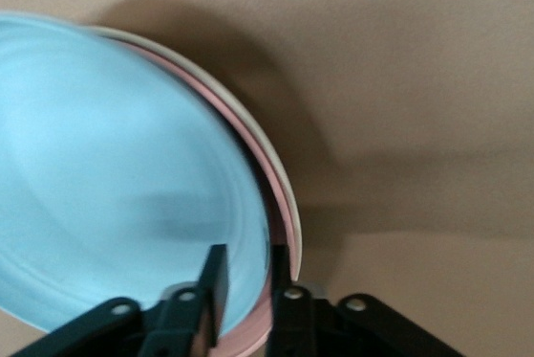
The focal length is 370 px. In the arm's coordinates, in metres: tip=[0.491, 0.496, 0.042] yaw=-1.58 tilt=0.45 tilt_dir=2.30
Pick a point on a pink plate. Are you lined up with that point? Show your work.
Pink plate: at (252, 334)
Spot straight below the gripper: (257, 248)
Offset right in the image ≈ 0.000 m
Offset up in the image ≈ -0.045 m
Image right, in the arm's axes = (cos(yaw), sin(yaw)) = (cos(-1.58), sin(-1.58)) = (-0.009, -1.000)
Image up, in the arm's axes = (-sin(yaw), cos(yaw)) = (1.000, -0.009)
Move = offset right · image right + offset up · image up = 0.000 · (-0.009, -1.000) + (-0.045) · (1.000, -0.009) = (-0.045, 0.000) m
New position = tip + move = (0.491, 0.496) + (-0.045, 0.000) = (0.446, 0.496) m
Length of the move = √((-0.045)² + 0.000²) = 0.045 m
Lined up (within 0.02 m)? 0.045 ≥ 0.02, so no
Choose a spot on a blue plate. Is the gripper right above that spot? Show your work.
Blue plate: at (99, 175)
Spot straight below the gripper: (257, 248)
Offset right in the image ≈ -0.088 m
Offset up in the image ≈ 0.021 m
Image right, in the arm's axes = (cos(yaw), sin(yaw)) = (cos(-1.58), sin(-1.58)) = (-0.009, -1.000)
Image up, in the arm's axes = (-sin(yaw), cos(yaw)) = (1.000, -0.009)
Move = offset right · image right + offset up · image up = -0.088 · (-0.009, -1.000) + 0.021 · (1.000, -0.009) = (0.022, 0.088) m
New position = tip + move = (0.491, 0.496) + (0.022, 0.088) = (0.513, 0.584) m
Length of the move = √(0.022² + 0.088²) = 0.091 m
Lined up (within 0.02 m)? 0.091 ≥ 0.02, so no
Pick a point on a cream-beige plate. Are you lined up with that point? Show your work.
Cream-beige plate: at (257, 131)
Spot straight below the gripper: (257, 248)
Offset right in the image ≈ -0.001 m
Offset up in the image ≈ 0.057 m
Image right, in the arm's axes = (cos(yaw), sin(yaw)) = (cos(-1.58), sin(-1.58)) = (-0.009, -1.000)
Image up, in the arm's axes = (-sin(yaw), cos(yaw)) = (1.000, -0.009)
Move = offset right · image right + offset up · image up = -0.001 · (-0.009, -1.000) + 0.057 · (1.000, -0.009) = (0.057, 0.000) m
New position = tip + move = (0.491, 0.496) + (0.057, 0.000) = (0.548, 0.496) m
Length of the move = √(0.057² + 0.000²) = 0.057 m
Lined up (within 0.02 m)? 0.057 ≥ 0.02, so no
